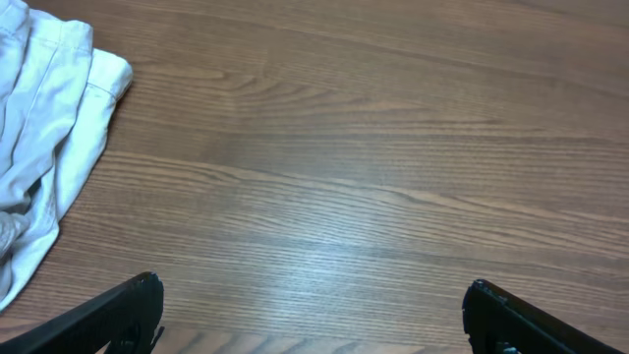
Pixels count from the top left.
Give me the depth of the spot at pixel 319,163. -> 36.4 centimeters
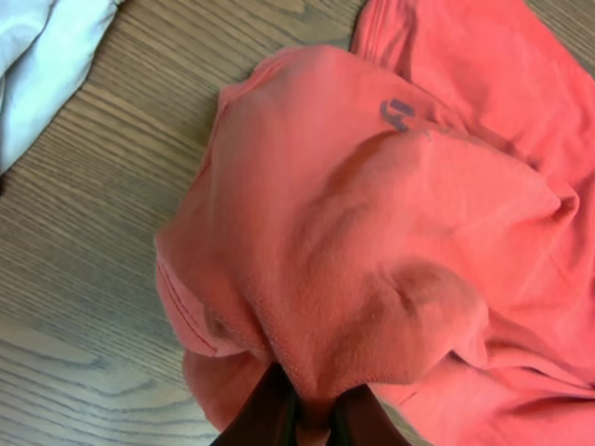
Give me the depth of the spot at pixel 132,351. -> 28.2 centimeters
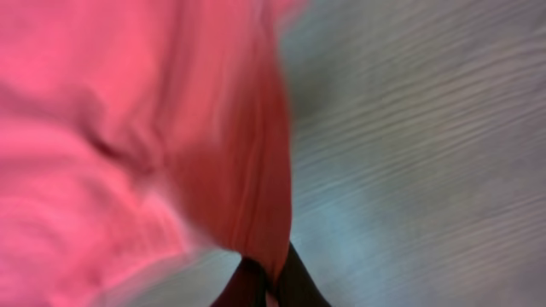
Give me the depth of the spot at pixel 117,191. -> 23.6 centimeters
